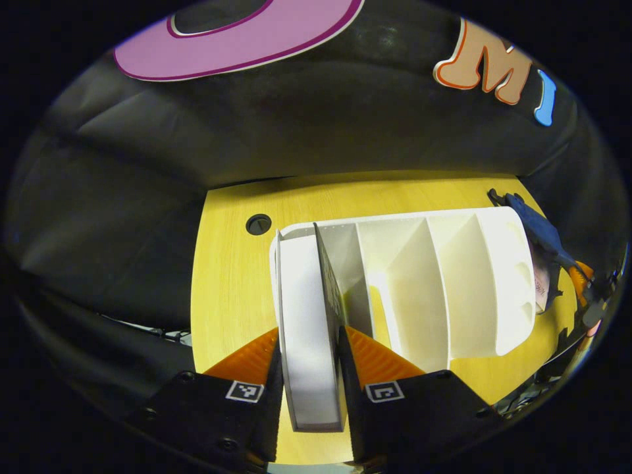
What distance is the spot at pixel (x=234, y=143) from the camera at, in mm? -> About 265 millimetres.
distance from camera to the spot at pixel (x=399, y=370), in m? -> About 0.077 metres.
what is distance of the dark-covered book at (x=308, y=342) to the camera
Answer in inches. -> About 4.2 inches.
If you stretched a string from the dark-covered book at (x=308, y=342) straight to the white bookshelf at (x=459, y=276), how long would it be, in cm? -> About 27.6 centimetres.
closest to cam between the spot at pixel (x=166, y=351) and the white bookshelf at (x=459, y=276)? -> The white bookshelf at (x=459, y=276).
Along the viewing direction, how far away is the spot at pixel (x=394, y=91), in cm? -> About 20.2 centimetres.
